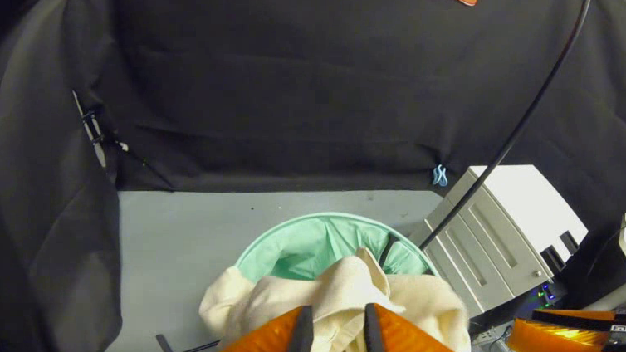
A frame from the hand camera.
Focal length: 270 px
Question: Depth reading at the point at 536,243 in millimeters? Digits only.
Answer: 438

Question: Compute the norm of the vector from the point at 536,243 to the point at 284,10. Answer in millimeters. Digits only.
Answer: 919

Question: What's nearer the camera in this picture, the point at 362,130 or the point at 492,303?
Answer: point at 492,303

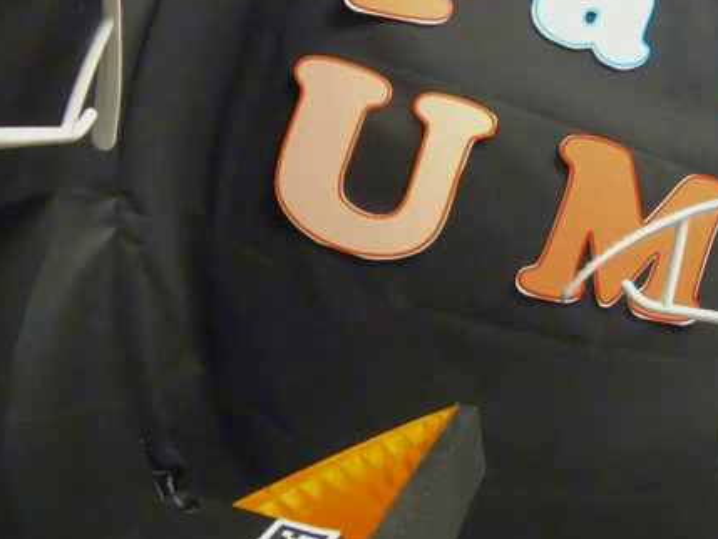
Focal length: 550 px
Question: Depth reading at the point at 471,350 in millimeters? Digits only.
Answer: 861

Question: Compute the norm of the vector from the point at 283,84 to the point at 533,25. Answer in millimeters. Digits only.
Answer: 429

